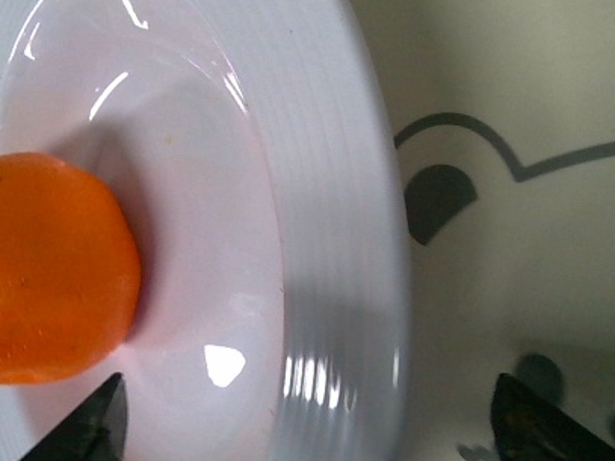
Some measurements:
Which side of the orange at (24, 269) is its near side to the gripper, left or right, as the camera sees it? Right
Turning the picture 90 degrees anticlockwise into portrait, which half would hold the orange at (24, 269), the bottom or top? Bottom
